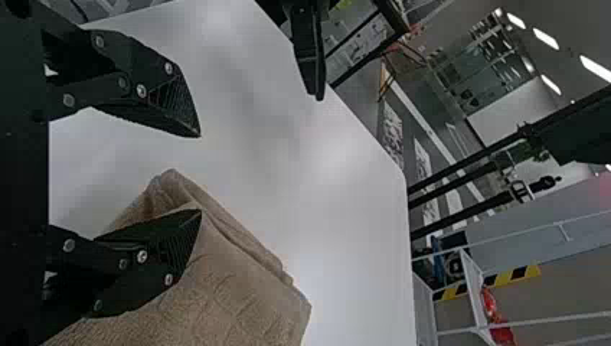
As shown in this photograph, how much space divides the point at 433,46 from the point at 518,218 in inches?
178.27

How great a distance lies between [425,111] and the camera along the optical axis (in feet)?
18.832

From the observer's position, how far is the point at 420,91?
18.841 feet

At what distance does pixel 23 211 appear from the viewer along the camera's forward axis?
0.291 ft

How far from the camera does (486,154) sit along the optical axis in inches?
76.13

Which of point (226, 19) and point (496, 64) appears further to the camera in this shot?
point (496, 64)

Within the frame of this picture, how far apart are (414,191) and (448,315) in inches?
35.63

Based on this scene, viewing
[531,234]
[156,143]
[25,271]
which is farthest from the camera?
[531,234]

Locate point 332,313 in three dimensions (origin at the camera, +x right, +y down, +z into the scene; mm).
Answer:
(27, 173, 380)

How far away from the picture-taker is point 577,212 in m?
2.035

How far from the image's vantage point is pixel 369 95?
153.65 inches

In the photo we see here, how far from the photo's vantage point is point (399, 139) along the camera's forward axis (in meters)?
3.963

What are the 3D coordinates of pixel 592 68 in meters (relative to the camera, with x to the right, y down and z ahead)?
(4.514, -1.648, 4.961)

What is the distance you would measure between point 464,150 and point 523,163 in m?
2.939

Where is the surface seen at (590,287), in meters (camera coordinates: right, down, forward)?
(1.560, 0.646, 1.732)

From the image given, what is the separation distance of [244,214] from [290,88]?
12.18 inches

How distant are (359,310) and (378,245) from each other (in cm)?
14.8

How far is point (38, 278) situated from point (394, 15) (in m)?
1.675

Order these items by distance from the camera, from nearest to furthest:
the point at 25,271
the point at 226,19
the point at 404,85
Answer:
the point at 25,271
the point at 226,19
the point at 404,85

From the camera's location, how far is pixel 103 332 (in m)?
0.195

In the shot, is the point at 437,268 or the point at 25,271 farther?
the point at 437,268

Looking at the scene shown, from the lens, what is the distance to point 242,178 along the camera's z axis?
379mm
